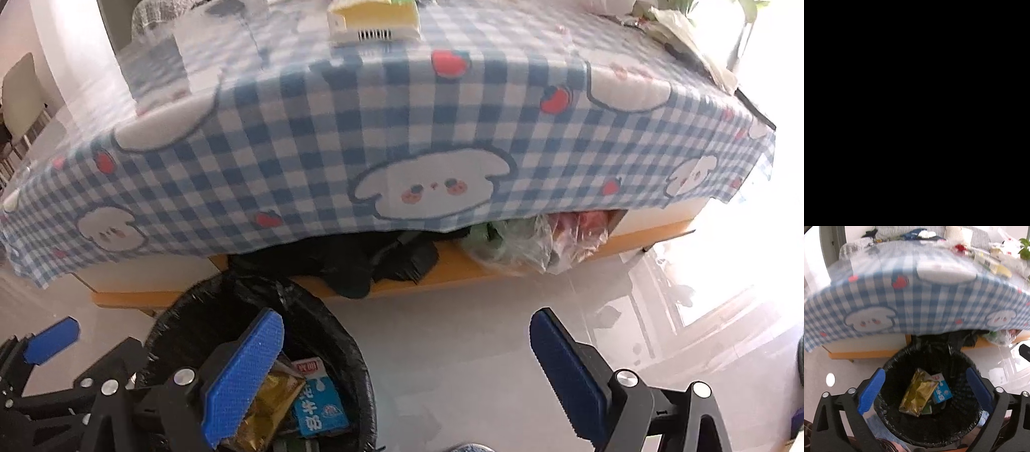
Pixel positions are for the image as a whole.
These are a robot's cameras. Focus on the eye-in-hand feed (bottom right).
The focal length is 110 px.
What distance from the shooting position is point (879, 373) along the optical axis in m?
0.100

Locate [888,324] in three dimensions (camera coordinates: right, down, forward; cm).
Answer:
(-6.0, -3.0, 22.3)

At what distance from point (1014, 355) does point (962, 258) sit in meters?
0.777

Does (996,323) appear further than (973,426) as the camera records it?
Yes

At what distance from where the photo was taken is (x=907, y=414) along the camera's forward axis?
0.291 meters

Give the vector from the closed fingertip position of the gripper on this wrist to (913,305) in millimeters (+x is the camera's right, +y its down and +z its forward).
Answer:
(-16, -96, 56)

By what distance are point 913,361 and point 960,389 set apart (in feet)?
0.630

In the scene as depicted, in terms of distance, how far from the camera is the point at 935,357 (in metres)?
0.312

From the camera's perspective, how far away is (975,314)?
21.5 centimetres

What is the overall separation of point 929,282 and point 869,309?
0.118 m

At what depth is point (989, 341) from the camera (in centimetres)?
38.7

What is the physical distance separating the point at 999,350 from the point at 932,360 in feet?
1.838

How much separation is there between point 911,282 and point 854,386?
1.915 feet

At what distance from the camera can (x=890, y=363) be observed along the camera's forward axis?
0.881 ft

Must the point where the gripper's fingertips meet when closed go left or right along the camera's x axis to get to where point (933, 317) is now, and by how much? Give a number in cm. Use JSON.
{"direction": "right", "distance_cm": 2.5}

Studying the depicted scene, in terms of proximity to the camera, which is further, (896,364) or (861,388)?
(896,364)

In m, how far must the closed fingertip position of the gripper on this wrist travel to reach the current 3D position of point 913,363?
0.204

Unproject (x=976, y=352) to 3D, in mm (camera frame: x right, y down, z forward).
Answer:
(356, 78, 565)

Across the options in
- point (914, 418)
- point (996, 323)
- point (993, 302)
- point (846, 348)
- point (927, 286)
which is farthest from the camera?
point (846, 348)

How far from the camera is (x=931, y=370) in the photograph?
1.203 feet

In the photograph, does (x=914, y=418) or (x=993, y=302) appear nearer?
(x=993, y=302)

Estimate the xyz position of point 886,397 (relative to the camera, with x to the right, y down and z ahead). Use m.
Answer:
(-0.084, 0.153, 0.245)

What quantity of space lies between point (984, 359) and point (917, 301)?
57.0 centimetres

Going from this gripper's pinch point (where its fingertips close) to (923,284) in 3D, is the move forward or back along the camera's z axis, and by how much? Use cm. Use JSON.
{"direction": "forward", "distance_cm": 2.1}

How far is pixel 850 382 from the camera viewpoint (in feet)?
1.588

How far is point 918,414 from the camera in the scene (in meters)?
0.315

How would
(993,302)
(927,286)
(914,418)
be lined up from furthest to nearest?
(914,418)
(993,302)
(927,286)
